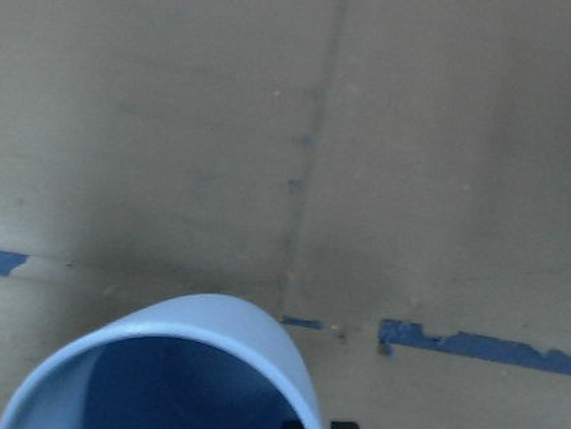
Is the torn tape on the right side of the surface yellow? No, the tape on the right is blue.
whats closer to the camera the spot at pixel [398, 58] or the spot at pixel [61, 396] It's the spot at pixel [61, 396].
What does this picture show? A blue cup-like object sits at the lower left in front of a dull grey-brown surface marked with torn strips of blue tape.
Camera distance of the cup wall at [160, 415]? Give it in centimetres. The depth is 21.6 cm.
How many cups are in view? There is one cup-like object.
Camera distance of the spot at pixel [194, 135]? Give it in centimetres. Estimated at 24.9 cm.
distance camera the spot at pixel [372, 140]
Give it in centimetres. 25.5 cm or so.
